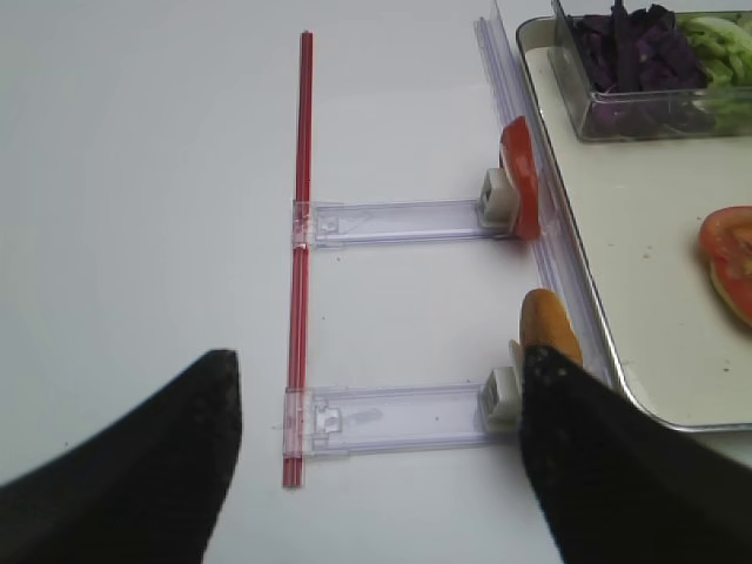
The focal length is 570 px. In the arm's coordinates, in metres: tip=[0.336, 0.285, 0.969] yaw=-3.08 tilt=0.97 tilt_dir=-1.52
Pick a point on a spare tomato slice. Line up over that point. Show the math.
Spare tomato slice: pixel (523, 190)
Spot straight below the gripper: (372, 543)
Error right in the image ≈ 0.095 m
Error up in the image ≈ 0.189 m
Image right, in the arm's axes = (cos(yaw), sin(yaw)) = (cos(-3.08), sin(-3.08)) = (-0.998, -0.062)
Image up, in the arm's axes = (-sin(yaw), cos(yaw)) = (0.062, -0.998)
Move = error right × image right + error up × image up = 0.095 × (-0.998, -0.062) + 0.189 × (0.062, -0.998) = (-0.083, -0.195) m
Goal = tip + move = (0.336, 0.285) + (-0.083, -0.195) = (0.253, 0.090) m
Distance to move = √((-0.083)² + (-0.195)²) = 0.212 m
Already lined up (within 0.02 m)? 0.212 ≥ 0.02, so no
